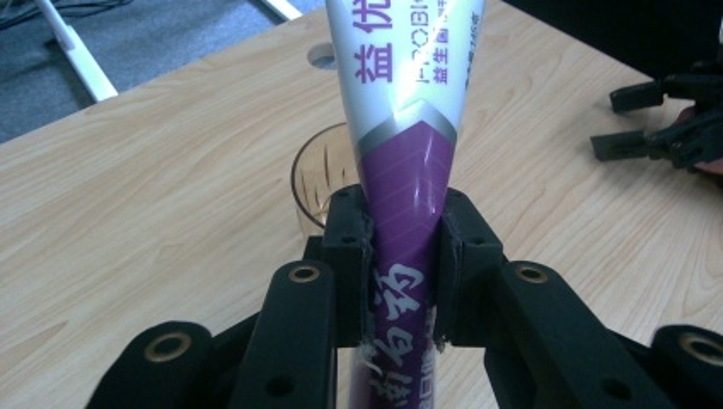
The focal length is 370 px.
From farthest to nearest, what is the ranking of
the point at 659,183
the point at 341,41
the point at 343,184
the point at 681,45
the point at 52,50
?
the point at 52,50
the point at 681,45
the point at 659,183
the point at 343,184
the point at 341,41

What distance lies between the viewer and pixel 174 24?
4.760ft

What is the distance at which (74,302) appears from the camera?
251 millimetres

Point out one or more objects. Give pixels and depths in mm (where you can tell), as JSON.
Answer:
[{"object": "tube", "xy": [406, 212], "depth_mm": 85}, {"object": "glass", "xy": [319, 183]}]

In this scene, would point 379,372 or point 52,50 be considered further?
point 52,50

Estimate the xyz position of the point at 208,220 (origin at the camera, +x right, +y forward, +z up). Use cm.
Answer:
(-12.0, 29.0, -1.2)

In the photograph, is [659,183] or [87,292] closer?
[87,292]

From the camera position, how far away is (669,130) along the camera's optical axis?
0.944 ft

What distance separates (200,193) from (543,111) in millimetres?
336

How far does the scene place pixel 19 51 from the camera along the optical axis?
1.323m

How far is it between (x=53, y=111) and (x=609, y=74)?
1.486 metres

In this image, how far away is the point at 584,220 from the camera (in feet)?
0.993

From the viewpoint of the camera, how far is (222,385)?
63 millimetres

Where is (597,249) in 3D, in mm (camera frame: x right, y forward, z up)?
(185, 288, -35)

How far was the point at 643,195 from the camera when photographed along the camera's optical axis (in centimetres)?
32.0

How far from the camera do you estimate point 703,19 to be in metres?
0.910

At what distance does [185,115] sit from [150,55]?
4.089 feet

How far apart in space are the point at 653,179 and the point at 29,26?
1.981 meters
